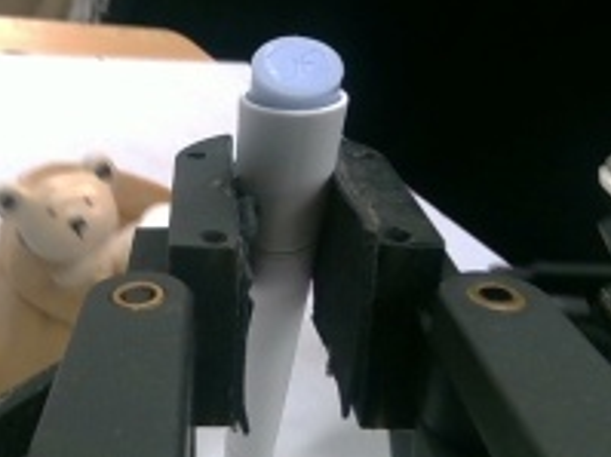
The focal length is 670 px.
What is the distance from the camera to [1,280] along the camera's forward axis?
0.201 meters

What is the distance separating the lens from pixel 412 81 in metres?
1.248

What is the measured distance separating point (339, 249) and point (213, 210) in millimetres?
19

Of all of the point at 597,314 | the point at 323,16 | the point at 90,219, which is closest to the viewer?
the point at 90,219

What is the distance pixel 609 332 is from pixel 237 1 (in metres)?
1.285

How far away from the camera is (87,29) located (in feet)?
1.962

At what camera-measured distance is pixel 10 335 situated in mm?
200

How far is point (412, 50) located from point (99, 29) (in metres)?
0.748

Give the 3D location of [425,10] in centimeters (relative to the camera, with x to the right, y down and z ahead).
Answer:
(21.0, -39.1, 121.1)

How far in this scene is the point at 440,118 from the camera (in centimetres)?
123.4

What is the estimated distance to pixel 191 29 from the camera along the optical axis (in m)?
1.485

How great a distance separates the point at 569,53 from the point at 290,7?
53.5 centimetres

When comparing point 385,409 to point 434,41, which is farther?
point 434,41

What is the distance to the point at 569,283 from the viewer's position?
11.73 inches

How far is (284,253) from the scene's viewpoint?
0.103 meters

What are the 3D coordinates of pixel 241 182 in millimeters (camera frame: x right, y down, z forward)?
(-10, -7, 98)

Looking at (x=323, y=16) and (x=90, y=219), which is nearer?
(x=90, y=219)

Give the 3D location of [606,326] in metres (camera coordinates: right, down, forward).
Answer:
(0.112, 0.036, 0.274)

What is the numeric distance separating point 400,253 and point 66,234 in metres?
0.121

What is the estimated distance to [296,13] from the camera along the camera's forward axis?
1347mm

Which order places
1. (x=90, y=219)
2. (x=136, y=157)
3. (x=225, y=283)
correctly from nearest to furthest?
(x=225, y=283), (x=90, y=219), (x=136, y=157)

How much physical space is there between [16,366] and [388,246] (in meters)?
0.164

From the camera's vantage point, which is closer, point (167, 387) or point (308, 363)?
point (167, 387)
